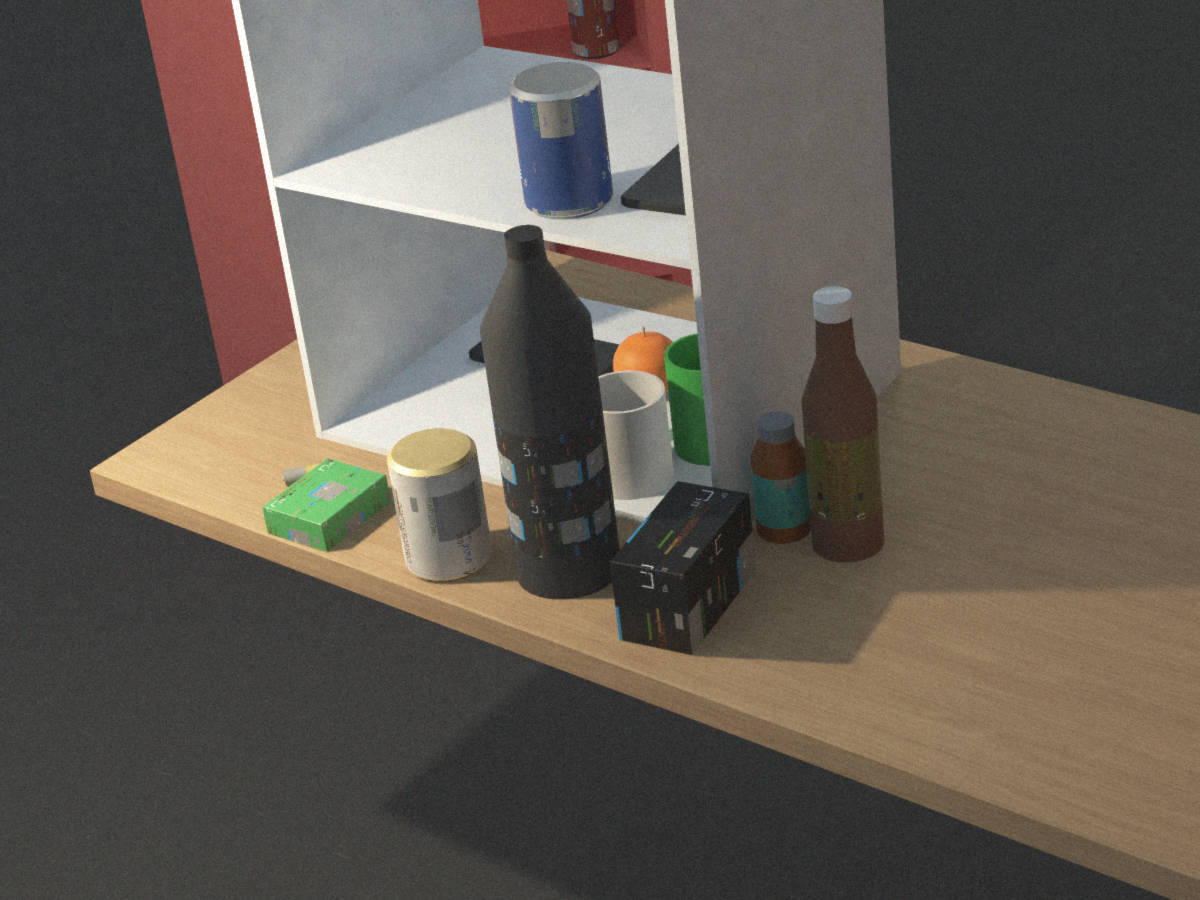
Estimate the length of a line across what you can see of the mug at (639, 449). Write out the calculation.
True size ≈ 11.1 cm
Edges: (630, 371), (645, 496)
Size in the image = √((645 - 630)² + (496 - 371)²) = 126 px
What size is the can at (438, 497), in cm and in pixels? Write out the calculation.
True size ≈ 12.7 cm
Edges: (427, 429), (452, 580)
Size in the image = √((452 - 427)² + (580 - 429)²) = 153 px
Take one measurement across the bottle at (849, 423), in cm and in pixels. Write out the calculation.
True size ≈ 5.9 cm
Edges: (803, 426), (877, 422)
Size in the image = √((877 - 803)² + (426 - 422)²) = 74 px
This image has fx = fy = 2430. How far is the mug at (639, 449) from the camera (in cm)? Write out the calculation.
Distance = focal length · true size / size in the image = 2430 · 11.1 / 126 = 214.1 cm
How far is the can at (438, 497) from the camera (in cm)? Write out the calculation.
Distance = focal length · true size / size in the image = 2430 · 12.7 / 153 = 201.7 cm
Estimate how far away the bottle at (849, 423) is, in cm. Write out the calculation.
Distance = focal length · true size / size in the image = 2430 · 5.9 / 74 = 193.7 cm
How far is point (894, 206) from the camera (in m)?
3.930
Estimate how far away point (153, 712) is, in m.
2.955
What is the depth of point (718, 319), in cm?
193.3
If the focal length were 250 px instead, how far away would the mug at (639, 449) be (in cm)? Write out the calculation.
Distance = focal length · true size / size in the image = 250 · 11.1 / 126 = 22.0 cm
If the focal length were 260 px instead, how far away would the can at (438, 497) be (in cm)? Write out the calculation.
Distance = focal length · true size / size in the image = 260 · 12.7 / 153 = 21.6 cm
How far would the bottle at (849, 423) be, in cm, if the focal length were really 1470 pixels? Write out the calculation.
Distance = focal length · true size / size in the image = 1470 · 5.9 / 74 = 117.2 cm
